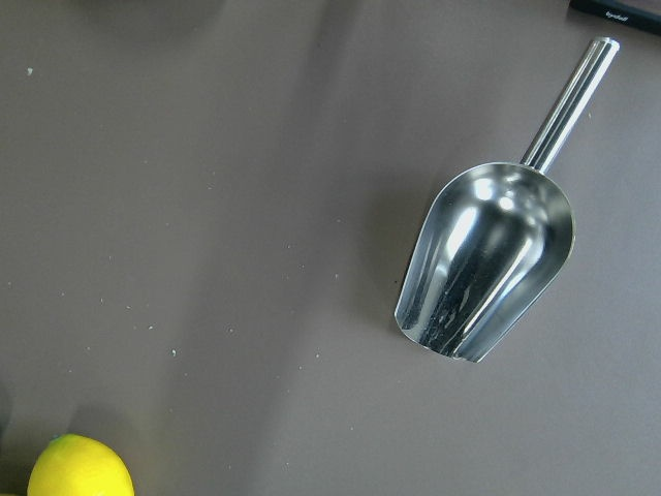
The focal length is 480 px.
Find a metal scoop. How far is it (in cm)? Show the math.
Position in the image: (494, 243)
Endpoints: (483, 164), (573, 242)
Apparent span = sqrt((573 - 483)^2 + (242 - 164)^2) = 119 px
True span: about 7.8 cm
Depth = focal length * true span / apparent span = 480 * 7.8 / 119 = 31.5 cm
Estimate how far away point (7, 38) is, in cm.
38.9
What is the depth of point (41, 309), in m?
0.384
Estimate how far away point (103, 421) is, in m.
0.380
